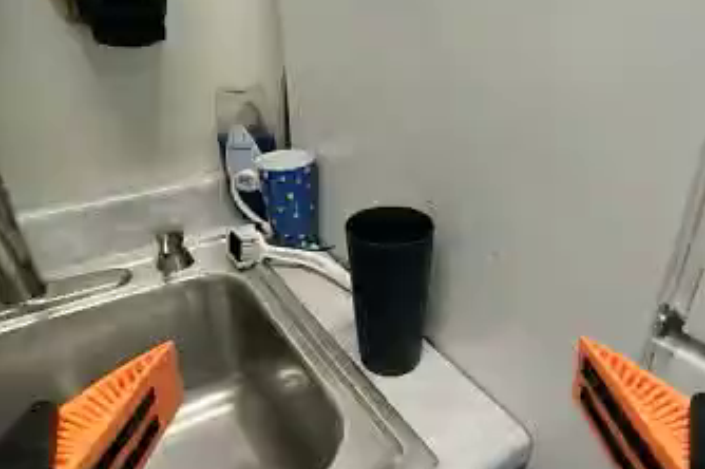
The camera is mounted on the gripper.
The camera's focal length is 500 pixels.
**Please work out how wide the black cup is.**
7.3 centimetres

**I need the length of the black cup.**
17.6 centimetres

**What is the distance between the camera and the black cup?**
48.7 centimetres

